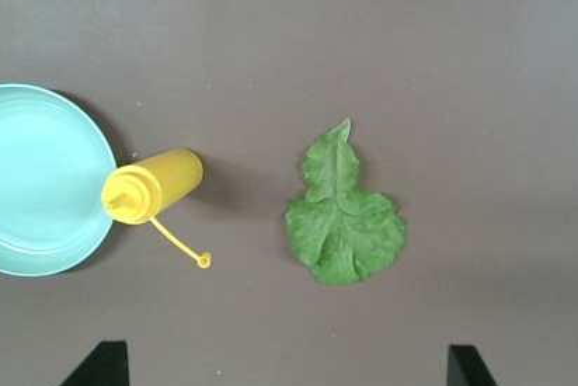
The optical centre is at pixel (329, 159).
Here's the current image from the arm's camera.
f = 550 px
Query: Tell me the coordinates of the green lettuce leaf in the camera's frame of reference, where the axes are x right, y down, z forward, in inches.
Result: (0.7, 2.8, 22.0)
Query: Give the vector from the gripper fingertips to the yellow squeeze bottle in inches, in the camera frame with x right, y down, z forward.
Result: (-5.1, -1.6, 10.0)
